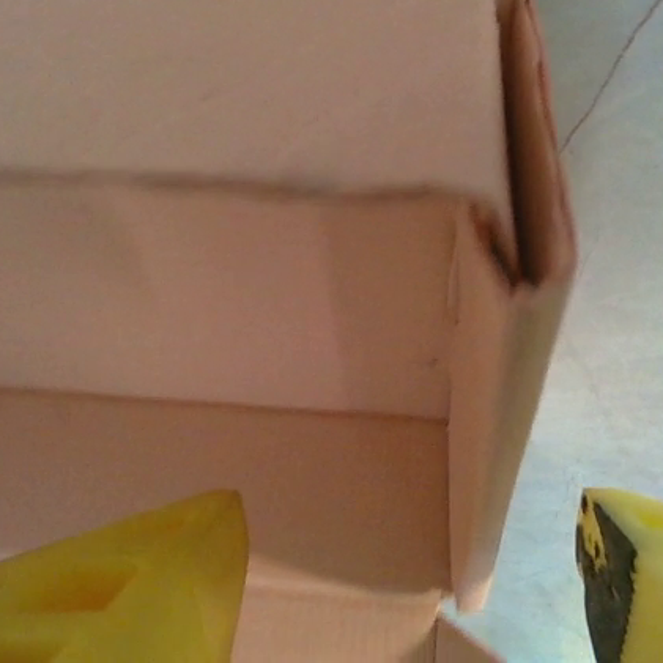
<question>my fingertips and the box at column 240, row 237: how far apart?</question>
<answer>Measured at the fingertips, my distance to the box is 53 mm.</answer>
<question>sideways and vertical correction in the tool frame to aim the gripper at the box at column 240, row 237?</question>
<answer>To line the gripper up with the box at column 240, row 237 in its own frame, it should move 28 mm left and 34 mm up.</answer>
